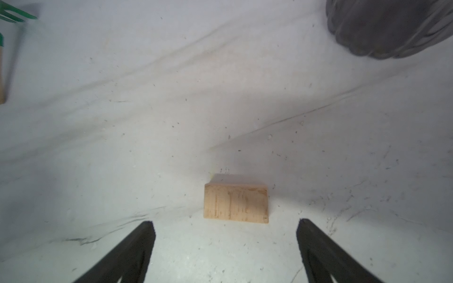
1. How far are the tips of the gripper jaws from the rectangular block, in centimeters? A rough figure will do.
Roughly 5 cm
